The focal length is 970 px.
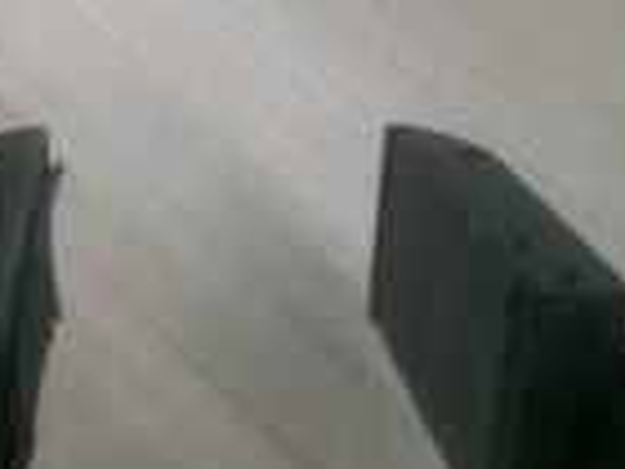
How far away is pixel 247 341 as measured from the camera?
132 millimetres

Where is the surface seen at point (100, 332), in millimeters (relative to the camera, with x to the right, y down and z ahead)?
(-29, 13, 130)

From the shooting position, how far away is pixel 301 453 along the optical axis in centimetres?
12.9

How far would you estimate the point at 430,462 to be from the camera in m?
0.131

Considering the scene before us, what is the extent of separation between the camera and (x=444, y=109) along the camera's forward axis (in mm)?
141

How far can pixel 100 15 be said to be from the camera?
5.51 inches

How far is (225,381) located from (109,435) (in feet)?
0.055

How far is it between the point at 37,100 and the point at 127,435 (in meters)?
0.049

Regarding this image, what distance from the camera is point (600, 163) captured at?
0.141 m

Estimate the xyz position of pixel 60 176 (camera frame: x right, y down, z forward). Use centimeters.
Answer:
(-3.6, -0.8, 13.4)

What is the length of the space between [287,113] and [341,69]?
0.010m

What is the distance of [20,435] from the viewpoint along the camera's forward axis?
0.246ft

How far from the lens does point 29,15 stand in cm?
13.9

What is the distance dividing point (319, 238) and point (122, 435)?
1.46 inches

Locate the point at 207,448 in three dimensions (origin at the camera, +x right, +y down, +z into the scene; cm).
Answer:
(-1.4, 2.8, 12.9)

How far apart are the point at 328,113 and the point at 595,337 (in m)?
0.072

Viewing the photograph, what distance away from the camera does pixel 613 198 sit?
14.0cm

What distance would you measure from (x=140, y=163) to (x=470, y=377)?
0.069 meters
